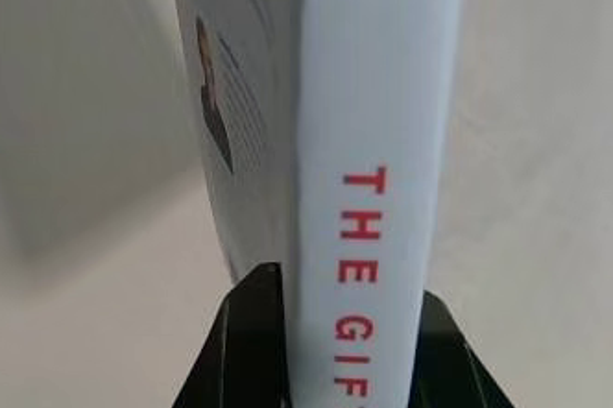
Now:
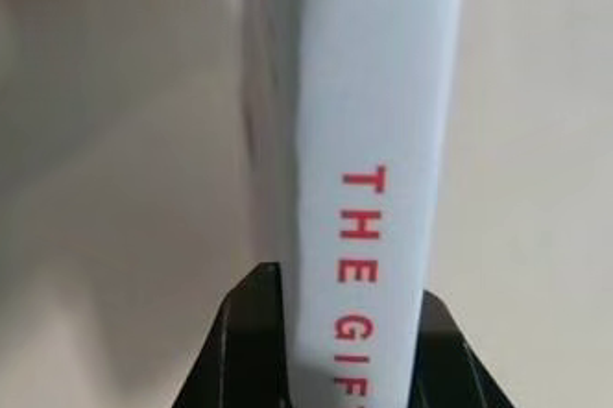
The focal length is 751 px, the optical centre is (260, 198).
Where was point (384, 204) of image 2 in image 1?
moved
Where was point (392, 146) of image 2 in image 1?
moved
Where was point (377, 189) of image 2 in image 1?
moved
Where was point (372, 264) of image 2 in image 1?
moved
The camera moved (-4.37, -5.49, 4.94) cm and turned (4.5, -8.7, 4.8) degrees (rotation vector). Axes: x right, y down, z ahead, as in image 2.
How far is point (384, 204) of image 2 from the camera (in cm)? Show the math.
Match in image 1: it moved, so can't triangulate
Estimated depth ≈ 6.2 cm
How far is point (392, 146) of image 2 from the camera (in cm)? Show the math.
Match in image 1: it moved, so can't triangulate
Estimated depth ≈ 6.0 cm
